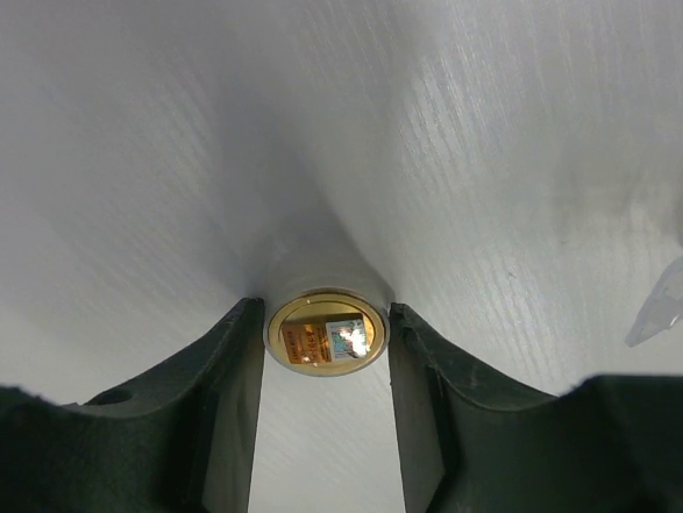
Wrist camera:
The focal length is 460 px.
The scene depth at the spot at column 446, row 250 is 5.4 in.
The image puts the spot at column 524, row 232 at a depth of 5.3 in.
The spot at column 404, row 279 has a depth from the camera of 5.7 in.
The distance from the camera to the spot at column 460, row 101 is 4.4 in.
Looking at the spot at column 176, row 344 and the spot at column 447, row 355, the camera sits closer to the spot at column 447, row 355.
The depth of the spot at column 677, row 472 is 1.2 in.
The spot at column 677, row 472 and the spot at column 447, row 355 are 2.6 in apart.
